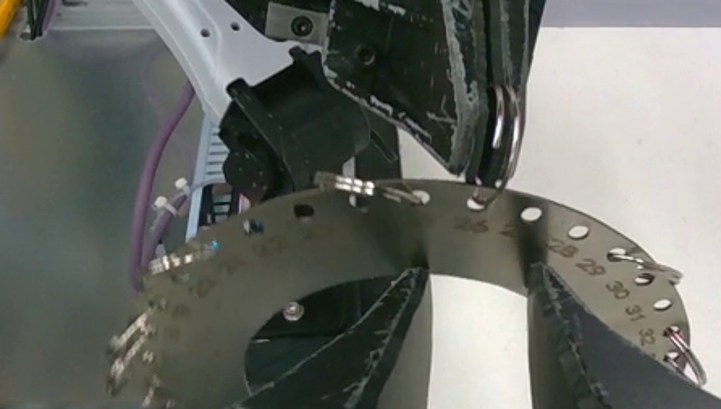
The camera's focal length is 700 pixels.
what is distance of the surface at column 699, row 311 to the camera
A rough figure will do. 49 cm.
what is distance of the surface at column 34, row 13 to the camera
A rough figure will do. 71 cm.
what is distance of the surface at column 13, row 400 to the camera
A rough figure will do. 48 cm.
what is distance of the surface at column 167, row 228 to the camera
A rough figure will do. 56 cm.
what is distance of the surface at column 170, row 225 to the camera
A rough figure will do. 56 cm.
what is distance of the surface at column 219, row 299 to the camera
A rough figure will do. 17 cm.
